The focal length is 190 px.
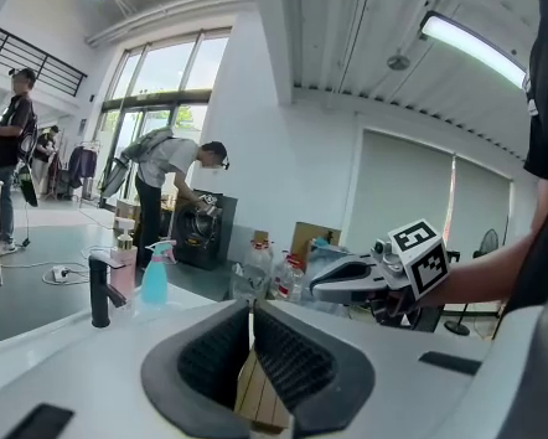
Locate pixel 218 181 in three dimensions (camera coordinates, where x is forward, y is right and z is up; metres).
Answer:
(2.862, -0.878, 0.607)

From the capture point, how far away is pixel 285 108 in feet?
8.944

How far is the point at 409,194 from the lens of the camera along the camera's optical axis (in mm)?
2677

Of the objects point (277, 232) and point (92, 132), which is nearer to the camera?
point (277, 232)

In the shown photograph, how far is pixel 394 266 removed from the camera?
224 mm

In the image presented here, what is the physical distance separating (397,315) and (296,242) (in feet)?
8.437

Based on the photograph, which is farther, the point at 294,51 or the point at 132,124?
the point at 132,124

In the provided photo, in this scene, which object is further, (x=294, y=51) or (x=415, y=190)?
(x=415, y=190)

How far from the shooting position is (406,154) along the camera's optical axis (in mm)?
2649

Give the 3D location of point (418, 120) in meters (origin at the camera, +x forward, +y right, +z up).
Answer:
(2.464, 2.386, 1.550)

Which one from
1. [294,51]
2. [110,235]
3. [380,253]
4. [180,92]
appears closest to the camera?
[380,253]

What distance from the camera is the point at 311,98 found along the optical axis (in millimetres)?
2628

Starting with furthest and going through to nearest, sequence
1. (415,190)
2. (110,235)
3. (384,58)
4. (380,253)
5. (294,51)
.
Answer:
1. (415,190)
2. (110,235)
3. (294,51)
4. (384,58)
5. (380,253)

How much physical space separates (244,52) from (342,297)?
13.487ft

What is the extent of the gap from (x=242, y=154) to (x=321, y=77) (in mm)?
1657

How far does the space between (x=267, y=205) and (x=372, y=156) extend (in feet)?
5.943

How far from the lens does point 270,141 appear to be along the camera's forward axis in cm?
277.6

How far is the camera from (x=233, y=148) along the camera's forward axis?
2822 millimetres

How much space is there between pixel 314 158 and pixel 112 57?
6343mm

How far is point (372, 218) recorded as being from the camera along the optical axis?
107.80 inches

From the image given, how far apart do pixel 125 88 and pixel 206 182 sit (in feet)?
13.165

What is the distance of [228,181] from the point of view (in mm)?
2851

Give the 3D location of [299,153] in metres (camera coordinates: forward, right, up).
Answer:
(2.749, 0.398, 1.005)
